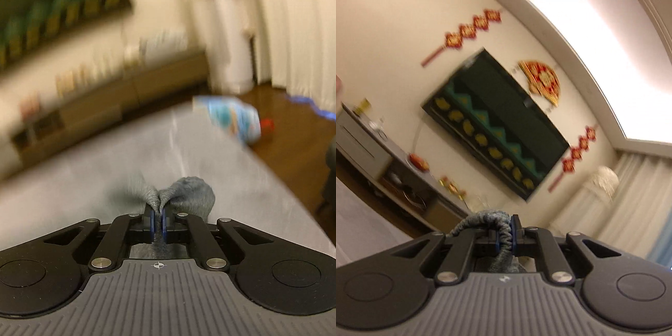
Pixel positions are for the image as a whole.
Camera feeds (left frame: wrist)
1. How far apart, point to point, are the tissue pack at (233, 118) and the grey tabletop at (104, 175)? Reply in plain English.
The vector from the tissue pack at (233, 118) to the grey tabletop at (104, 175) has a length of 0.676 m.
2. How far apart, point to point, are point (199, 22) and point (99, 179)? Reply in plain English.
The vector from point (199, 22) to point (99, 179) has a length of 1.427 m.
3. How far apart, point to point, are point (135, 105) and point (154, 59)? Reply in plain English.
The vector from point (135, 105) to point (154, 59) has a length of 0.391 m.
